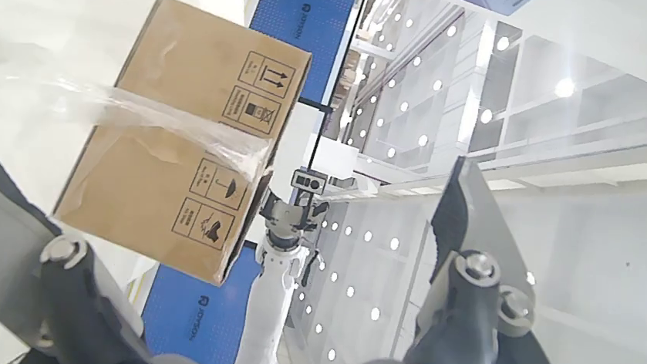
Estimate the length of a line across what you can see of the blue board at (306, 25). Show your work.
Physical size ≈ 93.2 cm
Opposite edges: (256, 9), (344, 38)
Apparent size = sqrt((344 - 256)^2 + (38 - 9)^2) = 93 px
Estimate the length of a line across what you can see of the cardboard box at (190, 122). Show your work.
Physical size ≈ 22.8 cm
Opposite edges: (138, 251), (232, 23)
Apparent size = sqrt((232 - 138)^2 + (251 - 23)^2) = 247 px
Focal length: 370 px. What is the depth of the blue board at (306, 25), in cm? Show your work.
Depth = focal length * physical size / apparent size = 370 * 93.2 / 93 = 370.8 cm
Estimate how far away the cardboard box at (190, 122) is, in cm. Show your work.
Depth = focal length * physical size / apparent size = 370 * 22.8 / 247 = 34.2 cm
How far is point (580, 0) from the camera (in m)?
3.12
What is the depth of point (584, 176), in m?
4.36
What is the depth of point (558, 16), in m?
3.37
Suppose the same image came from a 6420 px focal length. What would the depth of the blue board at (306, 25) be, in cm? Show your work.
Depth = focal length * physical size / apparent size = 6420 * 93.2 / 93 = 6433.8 cm
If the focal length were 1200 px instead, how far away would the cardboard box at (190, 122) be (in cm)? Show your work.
Depth = focal length * physical size / apparent size = 1200 * 22.8 / 247 = 110.8 cm
